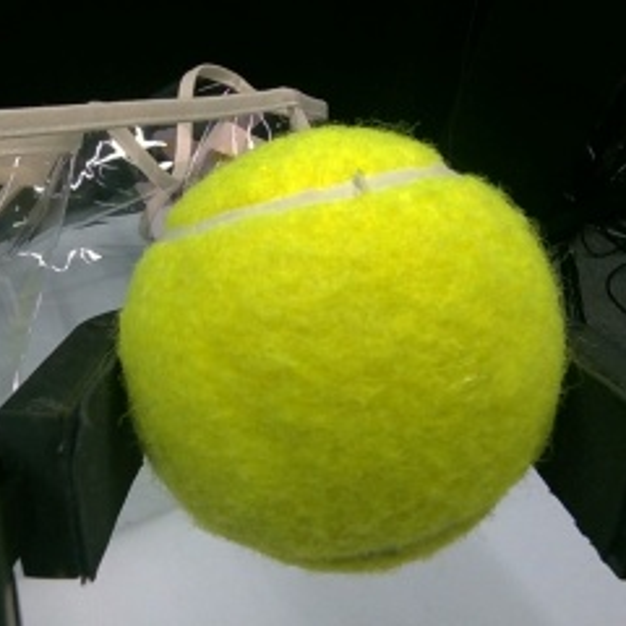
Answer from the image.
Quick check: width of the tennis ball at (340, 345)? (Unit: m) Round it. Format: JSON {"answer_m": 0.06}
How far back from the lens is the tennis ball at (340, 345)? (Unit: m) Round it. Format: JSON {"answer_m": 0.06}
